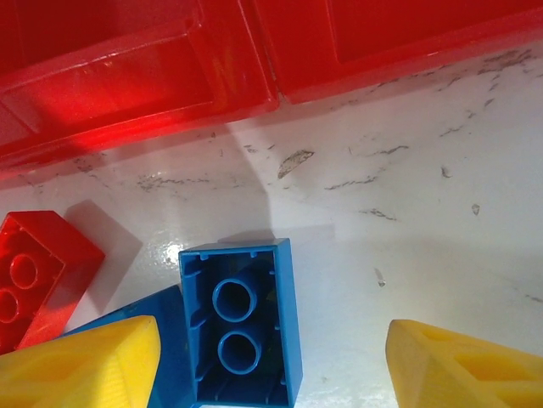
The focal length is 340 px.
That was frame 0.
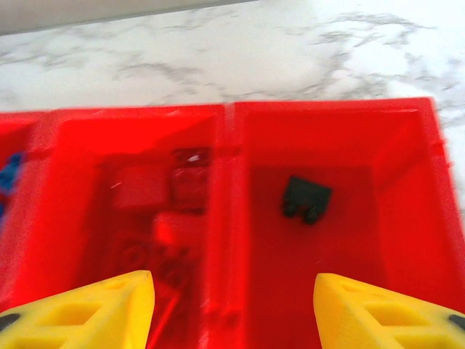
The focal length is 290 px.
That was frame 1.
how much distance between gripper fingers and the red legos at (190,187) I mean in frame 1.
122 millimeters.
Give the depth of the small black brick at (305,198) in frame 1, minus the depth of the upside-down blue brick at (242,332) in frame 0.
97 millimeters.
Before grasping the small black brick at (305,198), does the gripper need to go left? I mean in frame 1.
No.
